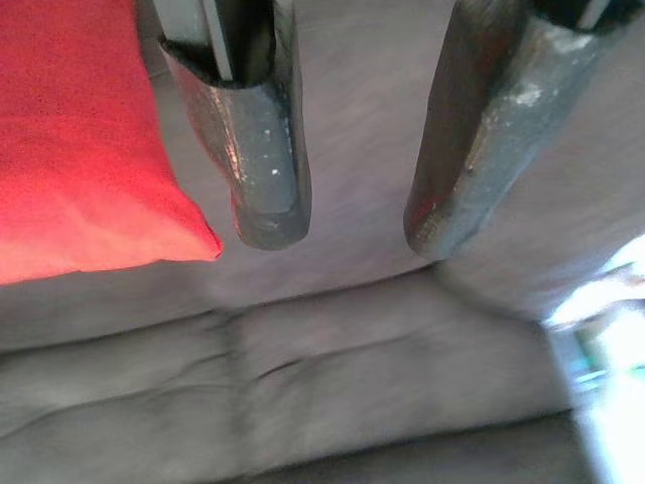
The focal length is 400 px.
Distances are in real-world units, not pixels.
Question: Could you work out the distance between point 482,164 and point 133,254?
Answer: Roughly 26.0 cm.

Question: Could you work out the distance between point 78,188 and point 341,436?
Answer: Roughly 68.9 cm.

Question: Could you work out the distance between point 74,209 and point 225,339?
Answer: Roughly 62.8 cm.

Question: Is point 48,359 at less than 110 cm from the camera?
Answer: Yes.

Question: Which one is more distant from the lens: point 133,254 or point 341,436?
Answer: Point 341,436.

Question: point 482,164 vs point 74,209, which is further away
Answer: Point 74,209.

